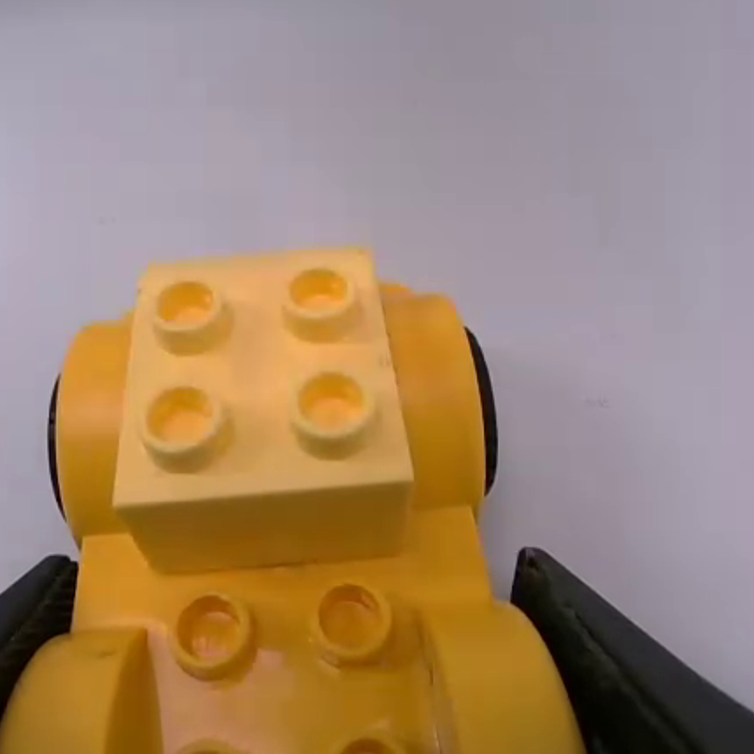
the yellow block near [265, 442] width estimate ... 1.2 in
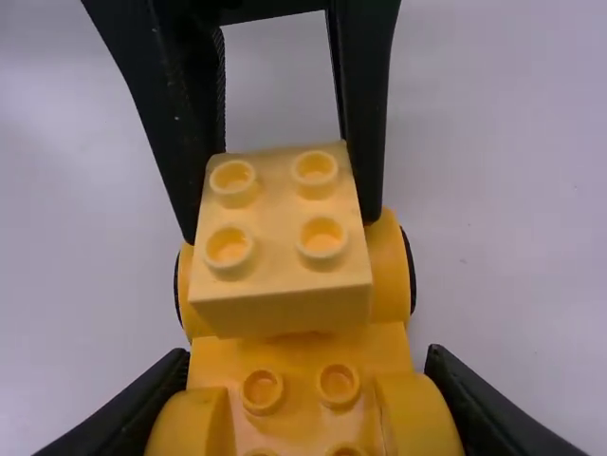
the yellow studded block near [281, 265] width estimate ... 1.3 in
